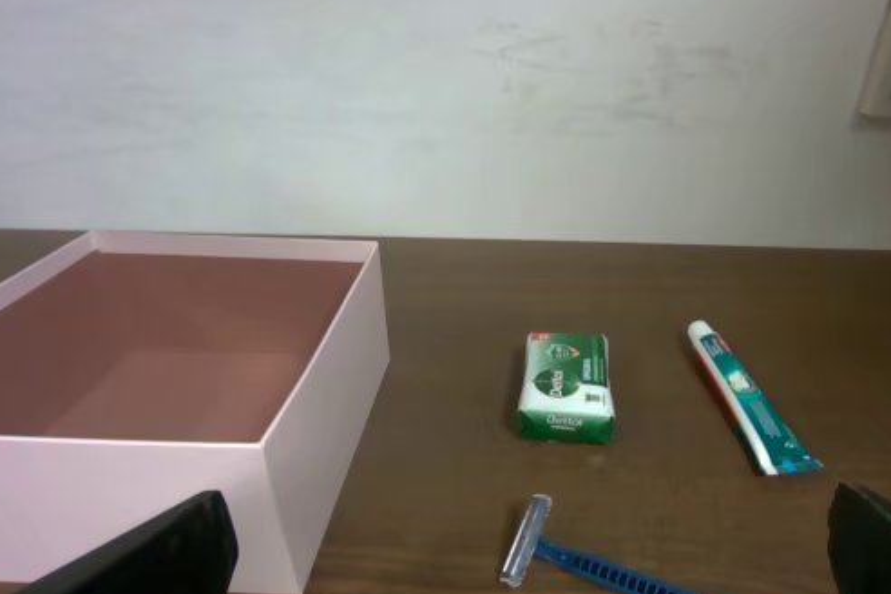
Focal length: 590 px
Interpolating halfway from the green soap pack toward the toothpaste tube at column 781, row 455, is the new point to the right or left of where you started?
right

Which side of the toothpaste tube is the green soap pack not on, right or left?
right

